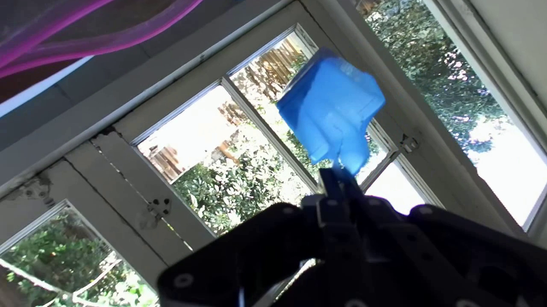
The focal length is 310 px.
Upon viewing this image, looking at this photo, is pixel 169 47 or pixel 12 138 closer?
pixel 12 138

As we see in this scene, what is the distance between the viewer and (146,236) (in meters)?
0.589

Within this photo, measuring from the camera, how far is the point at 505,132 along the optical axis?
242.9cm

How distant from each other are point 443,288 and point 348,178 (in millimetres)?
81

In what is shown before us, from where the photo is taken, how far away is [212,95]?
69.5cm

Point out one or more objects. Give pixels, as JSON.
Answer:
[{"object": "scoop", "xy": [335, 102]}]

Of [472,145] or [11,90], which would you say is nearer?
[11,90]

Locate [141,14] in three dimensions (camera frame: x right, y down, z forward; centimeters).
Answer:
(-10.9, -11.4, 25.3)

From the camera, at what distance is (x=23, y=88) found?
0.243 meters

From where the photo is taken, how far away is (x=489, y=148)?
239.4cm

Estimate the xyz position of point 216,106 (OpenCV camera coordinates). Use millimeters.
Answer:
(-132, -108, 699)

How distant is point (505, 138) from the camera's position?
7.857ft

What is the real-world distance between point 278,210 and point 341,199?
30mm

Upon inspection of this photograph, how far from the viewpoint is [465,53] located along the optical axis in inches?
39.03

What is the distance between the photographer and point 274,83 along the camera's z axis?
2.518 feet

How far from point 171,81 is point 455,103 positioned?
257.0cm

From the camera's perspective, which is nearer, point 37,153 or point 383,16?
point 37,153

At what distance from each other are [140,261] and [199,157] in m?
0.230
